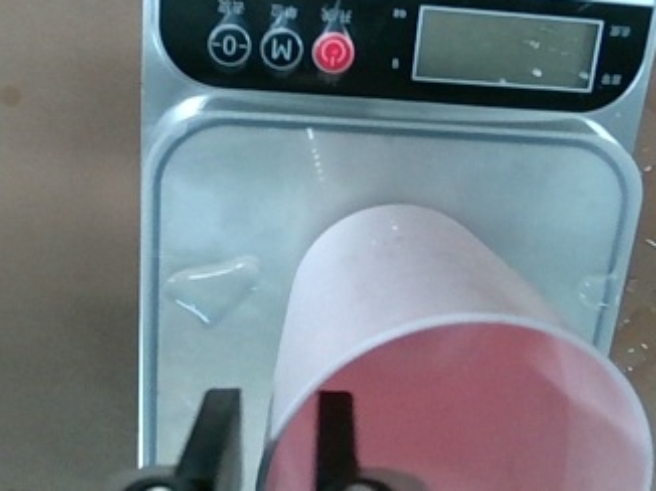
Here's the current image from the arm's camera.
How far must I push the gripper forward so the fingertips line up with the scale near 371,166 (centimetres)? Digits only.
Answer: 6
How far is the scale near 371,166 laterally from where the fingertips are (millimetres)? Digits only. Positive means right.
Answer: 23
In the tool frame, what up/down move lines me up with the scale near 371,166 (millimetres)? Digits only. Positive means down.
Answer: -51
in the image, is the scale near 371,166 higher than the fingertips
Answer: yes
